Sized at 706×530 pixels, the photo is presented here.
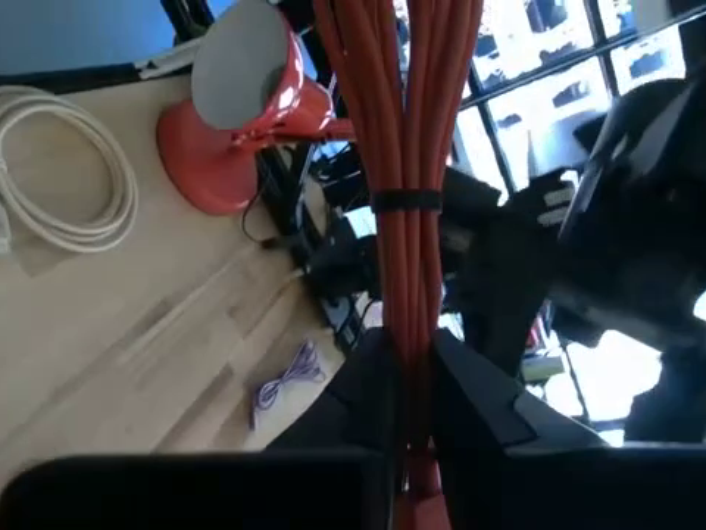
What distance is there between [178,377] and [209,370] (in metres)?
0.044

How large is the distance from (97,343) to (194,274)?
0.473 feet

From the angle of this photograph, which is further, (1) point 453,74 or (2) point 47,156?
(2) point 47,156

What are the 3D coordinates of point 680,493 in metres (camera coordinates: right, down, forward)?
(0.024, 0.017, 0.034)

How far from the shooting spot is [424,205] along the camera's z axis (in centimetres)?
9.9

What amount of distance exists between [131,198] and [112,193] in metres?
0.018

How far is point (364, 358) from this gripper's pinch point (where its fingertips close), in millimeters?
24

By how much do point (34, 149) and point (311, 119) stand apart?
0.255 metres

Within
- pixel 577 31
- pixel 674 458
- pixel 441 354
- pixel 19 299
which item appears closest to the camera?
pixel 674 458

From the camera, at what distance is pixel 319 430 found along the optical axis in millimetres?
62

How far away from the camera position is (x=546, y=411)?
0.066 meters

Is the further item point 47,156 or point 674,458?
point 47,156

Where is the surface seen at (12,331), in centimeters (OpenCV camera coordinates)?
(-25.5, 5.0, 36.1)

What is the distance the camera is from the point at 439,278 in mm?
103

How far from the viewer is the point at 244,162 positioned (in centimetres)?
64.9

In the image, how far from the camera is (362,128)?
0.101 metres

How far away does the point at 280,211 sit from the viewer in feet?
2.320

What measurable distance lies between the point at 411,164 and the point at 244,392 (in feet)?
1.688

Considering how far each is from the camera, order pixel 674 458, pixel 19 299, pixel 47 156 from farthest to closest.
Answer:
pixel 47 156 → pixel 19 299 → pixel 674 458

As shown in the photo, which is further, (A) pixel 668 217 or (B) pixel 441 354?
(A) pixel 668 217

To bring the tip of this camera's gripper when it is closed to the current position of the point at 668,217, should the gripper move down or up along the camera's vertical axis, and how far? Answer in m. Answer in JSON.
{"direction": "up", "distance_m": 0.035}

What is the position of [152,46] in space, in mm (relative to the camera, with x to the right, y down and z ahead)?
(-244, -266, 584)

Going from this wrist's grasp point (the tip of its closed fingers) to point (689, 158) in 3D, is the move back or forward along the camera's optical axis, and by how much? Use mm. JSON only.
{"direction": "forward", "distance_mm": 30}

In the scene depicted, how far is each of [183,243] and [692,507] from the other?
1.809ft

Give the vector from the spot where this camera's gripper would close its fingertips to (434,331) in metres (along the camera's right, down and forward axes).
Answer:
(0.003, -0.005, -0.008)

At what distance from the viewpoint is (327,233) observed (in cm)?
81.9

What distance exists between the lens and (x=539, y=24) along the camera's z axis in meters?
2.816
